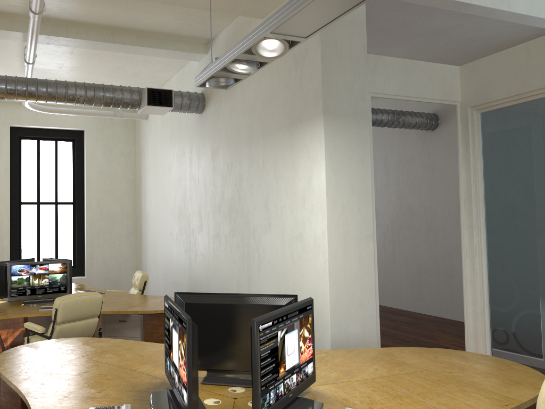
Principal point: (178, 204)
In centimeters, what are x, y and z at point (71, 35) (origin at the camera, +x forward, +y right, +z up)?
(636, -144, 227)

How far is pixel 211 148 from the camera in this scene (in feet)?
22.6

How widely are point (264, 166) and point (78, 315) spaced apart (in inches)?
105

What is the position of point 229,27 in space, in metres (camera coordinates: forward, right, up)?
(6.35, 0.69, 2.37)

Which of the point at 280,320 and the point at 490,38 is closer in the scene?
the point at 280,320

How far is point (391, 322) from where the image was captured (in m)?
8.28

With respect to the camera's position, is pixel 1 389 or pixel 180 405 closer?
pixel 180 405

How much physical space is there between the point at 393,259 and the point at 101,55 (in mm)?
7018

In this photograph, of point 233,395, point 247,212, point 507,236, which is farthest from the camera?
point 247,212

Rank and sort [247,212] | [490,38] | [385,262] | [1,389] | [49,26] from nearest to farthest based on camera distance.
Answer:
[1,389] < [247,212] < [49,26] < [490,38] < [385,262]

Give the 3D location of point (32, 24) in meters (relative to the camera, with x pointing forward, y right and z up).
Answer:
(5.29, -1.63, 2.01)

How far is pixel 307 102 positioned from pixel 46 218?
14650mm

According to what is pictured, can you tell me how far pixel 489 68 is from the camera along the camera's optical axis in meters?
4.77

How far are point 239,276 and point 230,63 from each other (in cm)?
332

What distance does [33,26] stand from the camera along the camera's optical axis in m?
5.34

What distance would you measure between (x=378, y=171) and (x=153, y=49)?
5.91 m

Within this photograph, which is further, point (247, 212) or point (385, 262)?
point (385, 262)

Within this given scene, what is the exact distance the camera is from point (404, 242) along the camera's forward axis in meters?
9.46

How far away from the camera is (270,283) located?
5.34 meters

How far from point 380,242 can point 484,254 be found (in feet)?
17.5

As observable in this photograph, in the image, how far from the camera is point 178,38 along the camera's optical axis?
22.3 feet

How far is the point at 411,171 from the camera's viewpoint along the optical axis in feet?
30.5

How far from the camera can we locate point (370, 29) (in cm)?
657
